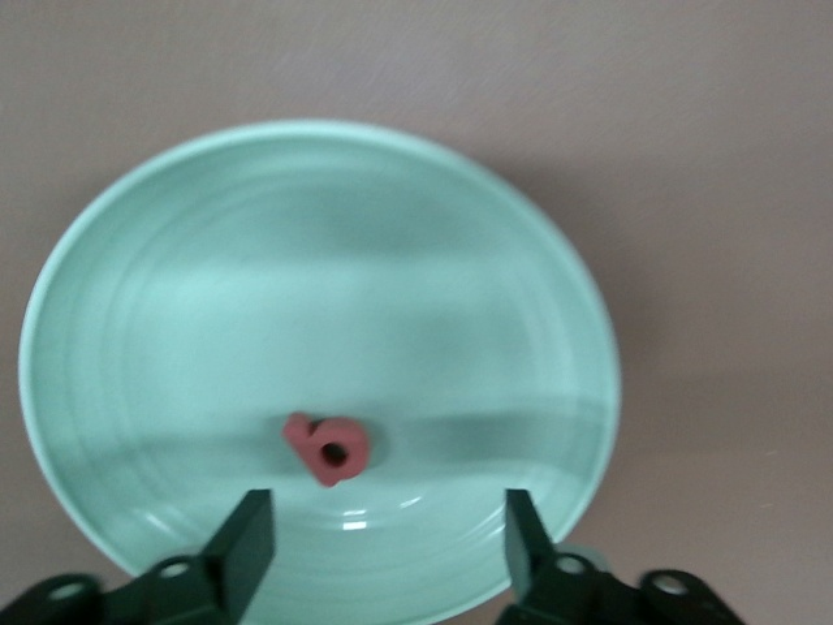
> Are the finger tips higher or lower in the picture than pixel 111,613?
higher
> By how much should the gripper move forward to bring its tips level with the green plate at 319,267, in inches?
0.6 in
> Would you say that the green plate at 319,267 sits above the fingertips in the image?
yes
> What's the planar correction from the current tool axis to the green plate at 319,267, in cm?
2.4 cm left / 7.8 cm up
